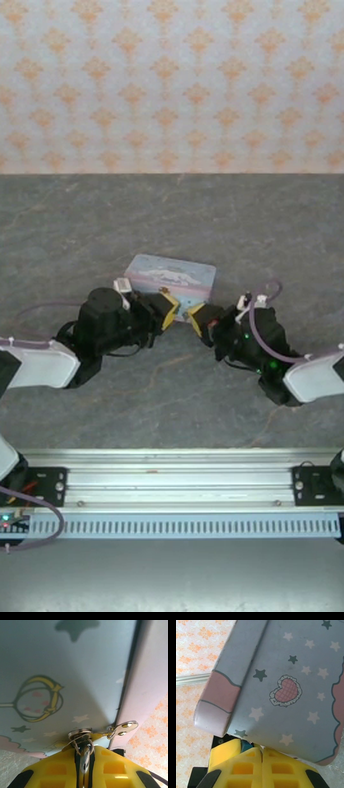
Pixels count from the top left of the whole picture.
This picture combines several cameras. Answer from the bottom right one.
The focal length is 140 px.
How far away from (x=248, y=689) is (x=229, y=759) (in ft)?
0.129

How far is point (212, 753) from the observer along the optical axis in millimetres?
129

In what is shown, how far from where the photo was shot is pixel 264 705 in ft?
0.226

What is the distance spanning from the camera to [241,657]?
0.068 metres

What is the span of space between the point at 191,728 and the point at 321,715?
2.443 ft

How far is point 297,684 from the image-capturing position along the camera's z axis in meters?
0.071

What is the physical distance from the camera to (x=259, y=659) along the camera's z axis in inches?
2.78

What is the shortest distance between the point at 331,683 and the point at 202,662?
2.394 feet

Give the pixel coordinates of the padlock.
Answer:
(245,745)

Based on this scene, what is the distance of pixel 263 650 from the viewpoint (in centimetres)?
7.2

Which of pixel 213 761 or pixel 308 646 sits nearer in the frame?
pixel 308 646

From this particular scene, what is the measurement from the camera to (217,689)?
0.065 meters

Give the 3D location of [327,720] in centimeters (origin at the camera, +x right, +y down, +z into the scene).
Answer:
(3.5, 0.8, 6.8)

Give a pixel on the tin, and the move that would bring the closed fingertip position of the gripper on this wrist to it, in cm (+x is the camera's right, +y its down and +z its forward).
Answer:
(300, 690), offset (1.8, -4.2, -2.3)

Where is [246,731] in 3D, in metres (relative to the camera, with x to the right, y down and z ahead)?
(-0.007, 0.014, 0.071)

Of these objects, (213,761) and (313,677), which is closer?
(313,677)

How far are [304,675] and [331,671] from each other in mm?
16

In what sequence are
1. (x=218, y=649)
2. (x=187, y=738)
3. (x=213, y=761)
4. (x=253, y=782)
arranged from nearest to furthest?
(x=253, y=782)
(x=213, y=761)
(x=218, y=649)
(x=187, y=738)

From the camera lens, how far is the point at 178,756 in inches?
25.50
